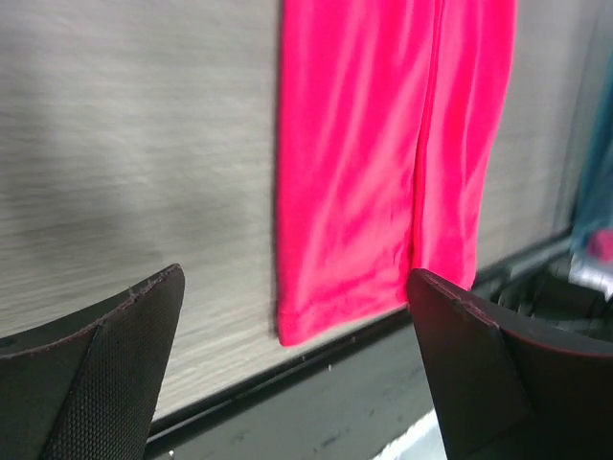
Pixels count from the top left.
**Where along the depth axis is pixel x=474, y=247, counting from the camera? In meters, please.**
~0.311 meters

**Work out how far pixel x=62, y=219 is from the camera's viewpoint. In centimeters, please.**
~13.8 centimeters

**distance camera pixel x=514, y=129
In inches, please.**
~13.2 inches

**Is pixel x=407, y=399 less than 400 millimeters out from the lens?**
yes

